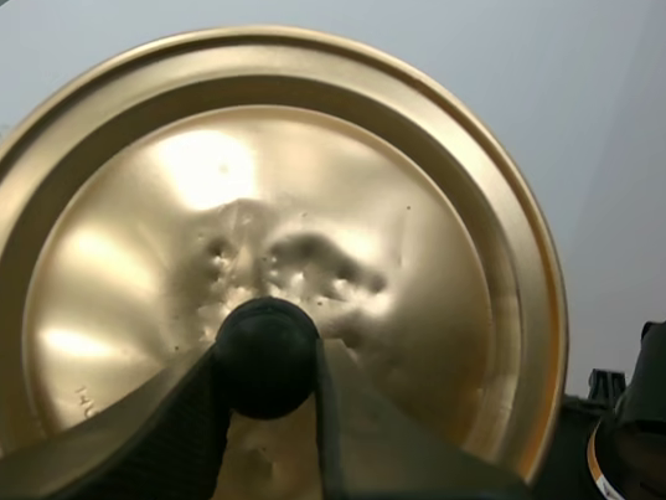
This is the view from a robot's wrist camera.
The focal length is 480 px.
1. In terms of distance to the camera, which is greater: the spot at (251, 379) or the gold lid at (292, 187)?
The gold lid at (292, 187)
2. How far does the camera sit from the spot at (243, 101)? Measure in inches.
6.5in
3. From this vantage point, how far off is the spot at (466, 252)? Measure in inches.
6.7in
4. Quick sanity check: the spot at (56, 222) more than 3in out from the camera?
Yes
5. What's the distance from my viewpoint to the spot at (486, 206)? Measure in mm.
163mm
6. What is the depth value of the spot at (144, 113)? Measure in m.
0.159m
